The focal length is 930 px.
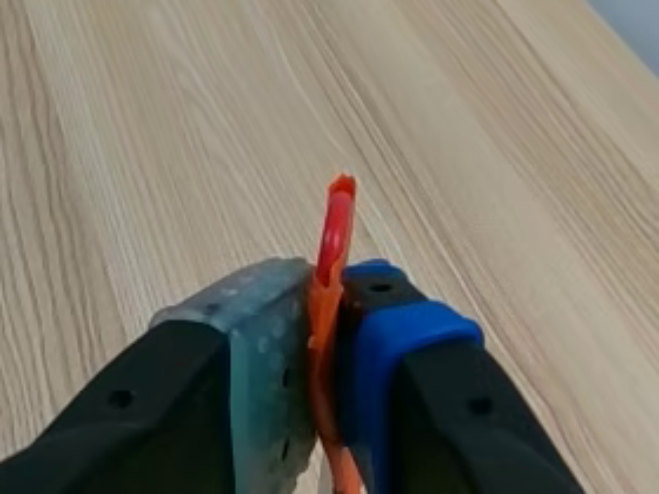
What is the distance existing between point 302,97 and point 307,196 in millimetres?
86

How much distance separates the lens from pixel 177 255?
48.7 cm

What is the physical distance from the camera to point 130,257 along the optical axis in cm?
48.4

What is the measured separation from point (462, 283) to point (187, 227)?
14.9cm

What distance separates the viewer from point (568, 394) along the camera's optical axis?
44.2 centimetres

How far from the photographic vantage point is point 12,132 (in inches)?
21.27

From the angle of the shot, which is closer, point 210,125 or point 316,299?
point 316,299

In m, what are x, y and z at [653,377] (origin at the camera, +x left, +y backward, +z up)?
(-0.163, -0.452, -0.066)

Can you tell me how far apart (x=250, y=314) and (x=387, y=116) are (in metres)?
0.474

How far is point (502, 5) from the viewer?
667 millimetres

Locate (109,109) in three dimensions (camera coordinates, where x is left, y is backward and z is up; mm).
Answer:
(128, -559, 81)

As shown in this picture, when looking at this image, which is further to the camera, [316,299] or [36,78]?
[36,78]

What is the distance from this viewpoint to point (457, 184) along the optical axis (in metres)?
0.537

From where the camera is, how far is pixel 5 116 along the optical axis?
0.549 metres

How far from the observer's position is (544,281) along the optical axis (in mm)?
490

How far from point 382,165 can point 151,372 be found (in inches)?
17.92

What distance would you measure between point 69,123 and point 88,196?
0.061 meters

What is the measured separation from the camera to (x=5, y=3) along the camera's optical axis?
62.2cm

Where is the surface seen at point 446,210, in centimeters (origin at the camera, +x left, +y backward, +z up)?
(-6.7, -52.3, 2.1)

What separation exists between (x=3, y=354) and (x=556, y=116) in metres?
0.357
